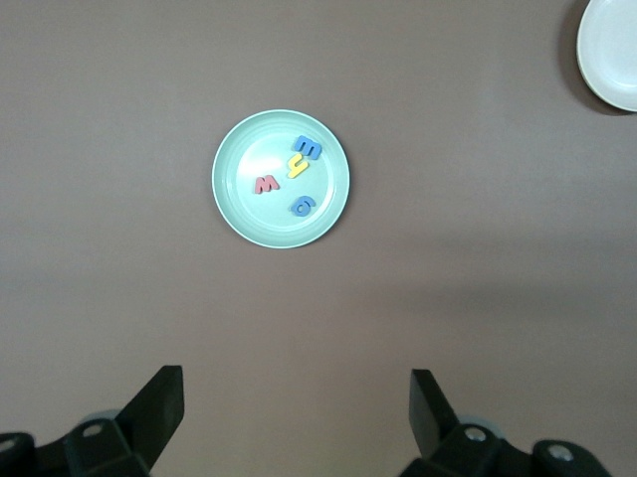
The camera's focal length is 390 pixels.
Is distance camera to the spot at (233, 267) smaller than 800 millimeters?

yes

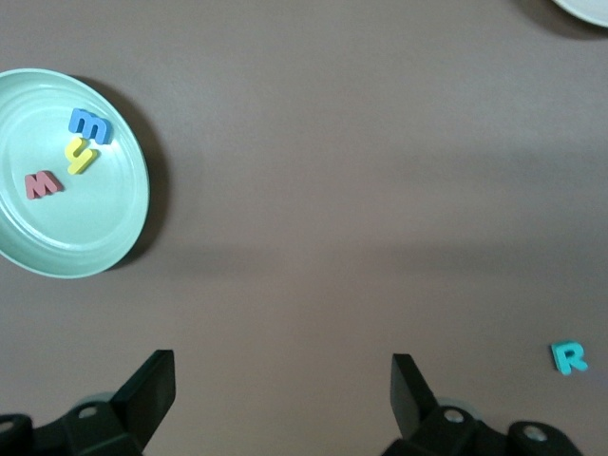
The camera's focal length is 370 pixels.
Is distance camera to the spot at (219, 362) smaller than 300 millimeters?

no

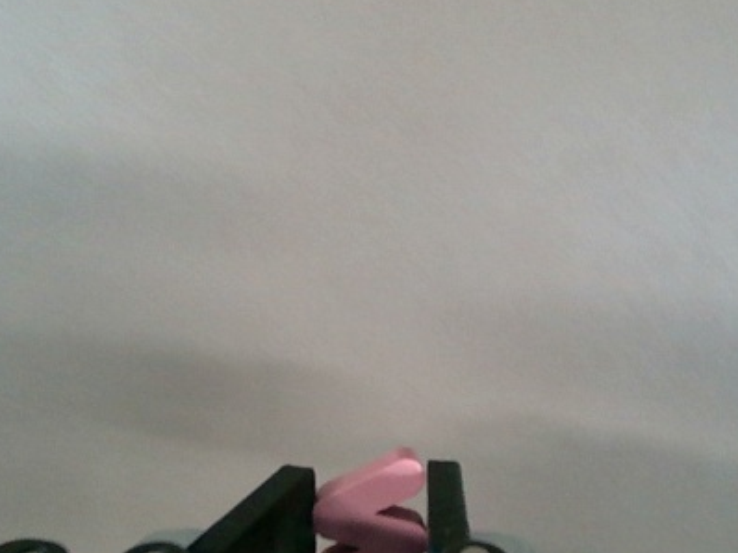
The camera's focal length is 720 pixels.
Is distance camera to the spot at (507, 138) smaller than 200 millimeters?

no

